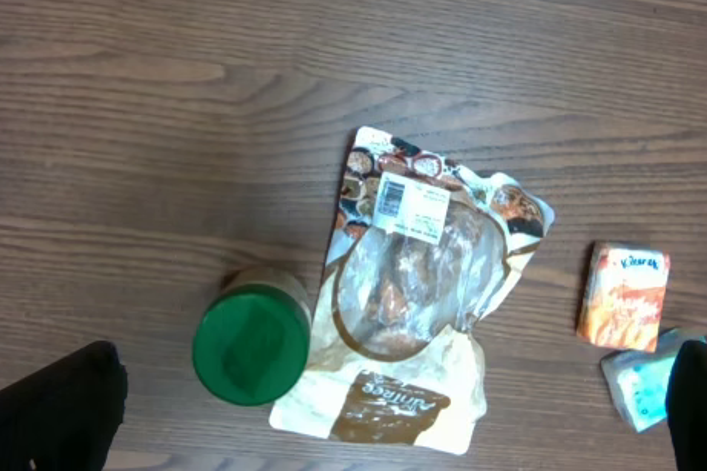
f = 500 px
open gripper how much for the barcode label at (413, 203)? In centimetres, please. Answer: 4.9 cm.
